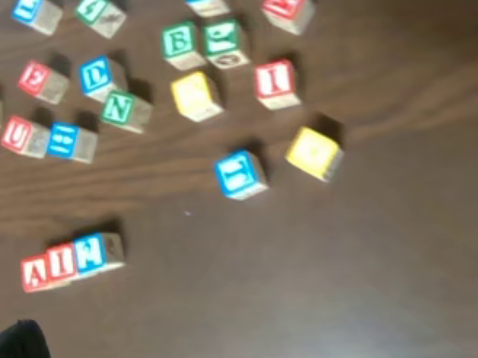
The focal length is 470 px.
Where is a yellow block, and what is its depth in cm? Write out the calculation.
Pixel: (314, 152)
Edge pixels: (293, 143), (334, 163)
Apparent span = sqrt((334 - 293)^2 + (163 - 143)^2) = 46 px
Actual span ≈ 3.6 cm
Distance from the camera = focal length * actual span / apparent span = 470 * 3.6 / 46 = 36.8 cm
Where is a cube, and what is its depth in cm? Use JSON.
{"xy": [287, 6], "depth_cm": 39.8}
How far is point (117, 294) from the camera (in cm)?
43.8
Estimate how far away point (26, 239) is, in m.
0.476
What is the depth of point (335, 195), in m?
0.394
